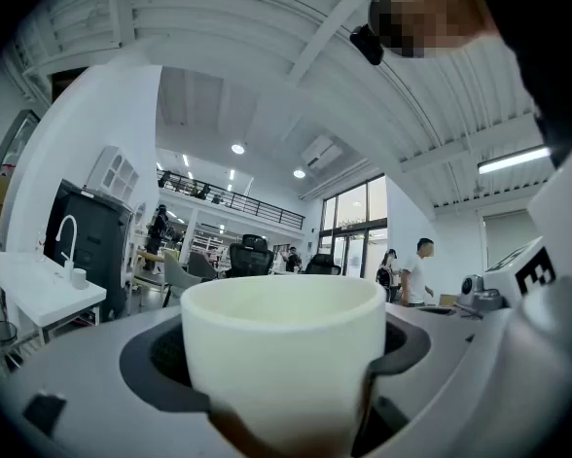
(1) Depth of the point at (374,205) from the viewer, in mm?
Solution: about 4560 mm
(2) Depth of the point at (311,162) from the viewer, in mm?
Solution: about 5225 mm
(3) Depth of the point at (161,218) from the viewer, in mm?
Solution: about 2982 mm
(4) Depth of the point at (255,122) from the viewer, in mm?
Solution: about 4901 mm
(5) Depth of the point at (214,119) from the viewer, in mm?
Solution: about 4872 mm
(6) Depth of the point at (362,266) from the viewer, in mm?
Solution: about 4350 mm
